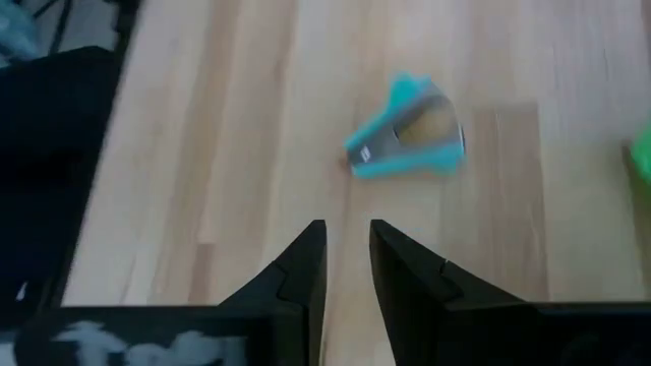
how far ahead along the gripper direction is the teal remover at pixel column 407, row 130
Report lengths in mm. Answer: 74 millimeters
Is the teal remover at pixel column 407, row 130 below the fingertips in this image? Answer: no
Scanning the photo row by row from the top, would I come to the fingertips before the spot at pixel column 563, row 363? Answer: yes
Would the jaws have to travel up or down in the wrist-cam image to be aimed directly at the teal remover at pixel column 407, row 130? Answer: up
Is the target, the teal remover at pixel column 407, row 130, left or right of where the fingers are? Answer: right
